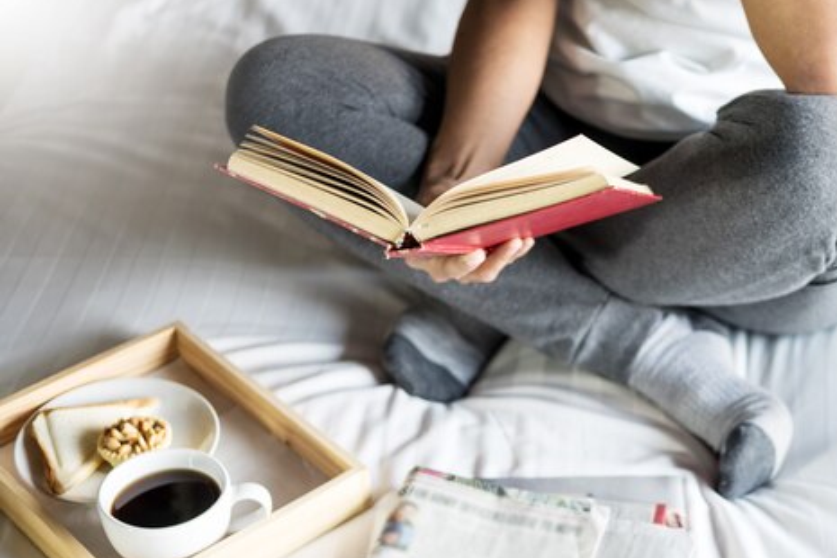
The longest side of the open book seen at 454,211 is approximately 0.3 metres.
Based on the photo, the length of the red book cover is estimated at 0.3 metres.
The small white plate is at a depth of 1.4 metres.
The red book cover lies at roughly 1.3 metres from the camera.
